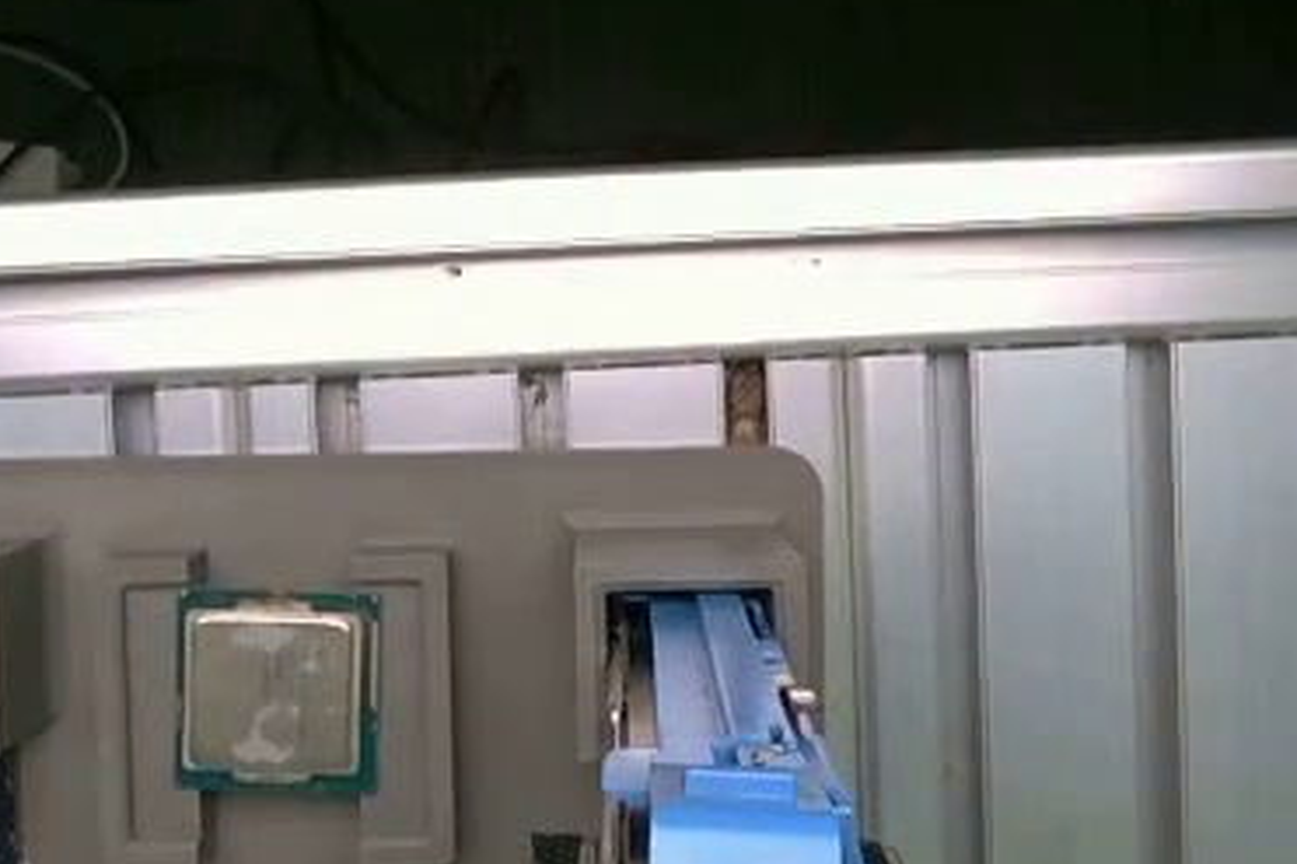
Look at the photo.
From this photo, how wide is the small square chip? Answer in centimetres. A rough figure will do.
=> The small square chip is approximately 4 cm in width.
